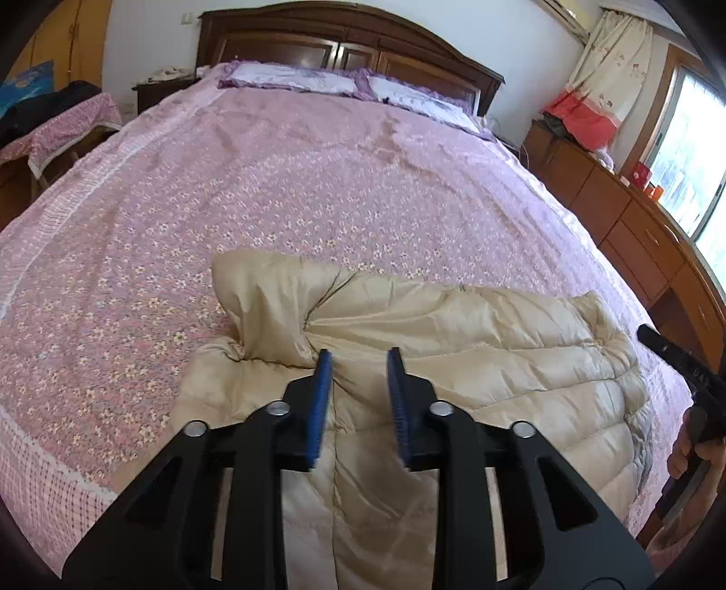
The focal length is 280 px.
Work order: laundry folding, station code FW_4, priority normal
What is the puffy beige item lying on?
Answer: It is lying on a bed with a pink floral cover.
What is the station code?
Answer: FW_4
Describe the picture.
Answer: A shiny beige quilted garment lies on a bed with a pink floral cover, with black gripper fingers in front and wooden furniture and a window around the room.
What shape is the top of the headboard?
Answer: The top of the headboard is a wide, curved arch.
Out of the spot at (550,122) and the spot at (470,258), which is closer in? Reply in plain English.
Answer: The spot at (470,258), it seems.
